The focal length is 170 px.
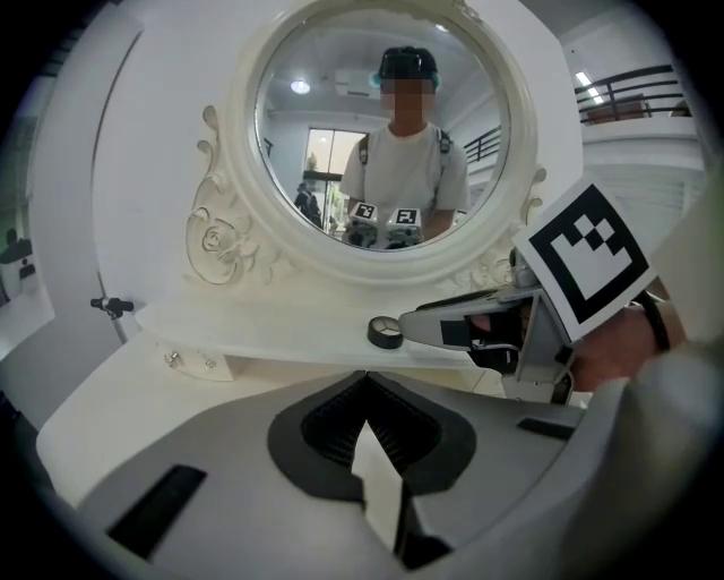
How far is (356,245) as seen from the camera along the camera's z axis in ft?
0.864

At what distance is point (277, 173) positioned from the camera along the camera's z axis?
0.751 feet

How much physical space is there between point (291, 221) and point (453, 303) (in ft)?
0.779

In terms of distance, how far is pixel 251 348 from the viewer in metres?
0.168

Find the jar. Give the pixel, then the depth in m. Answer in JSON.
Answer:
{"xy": [385, 332], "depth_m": 0.203}

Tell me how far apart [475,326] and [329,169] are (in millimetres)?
284

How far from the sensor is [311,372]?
0.825 feet

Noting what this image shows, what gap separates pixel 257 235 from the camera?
230mm

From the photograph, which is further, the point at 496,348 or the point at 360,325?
the point at 360,325

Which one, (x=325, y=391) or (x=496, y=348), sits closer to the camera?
(x=325, y=391)

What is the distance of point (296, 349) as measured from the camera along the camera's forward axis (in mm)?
181

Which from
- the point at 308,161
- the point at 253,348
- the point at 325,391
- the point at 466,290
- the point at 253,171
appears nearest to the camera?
the point at 325,391

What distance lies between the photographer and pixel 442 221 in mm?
260

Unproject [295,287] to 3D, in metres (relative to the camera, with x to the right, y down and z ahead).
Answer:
(-0.111, 0.000, 0.264)

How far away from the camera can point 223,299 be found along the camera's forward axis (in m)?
0.244

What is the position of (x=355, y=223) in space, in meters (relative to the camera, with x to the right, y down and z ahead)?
(-0.014, -0.100, 0.262)

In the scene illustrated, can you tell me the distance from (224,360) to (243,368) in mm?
45

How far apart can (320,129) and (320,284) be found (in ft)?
0.838
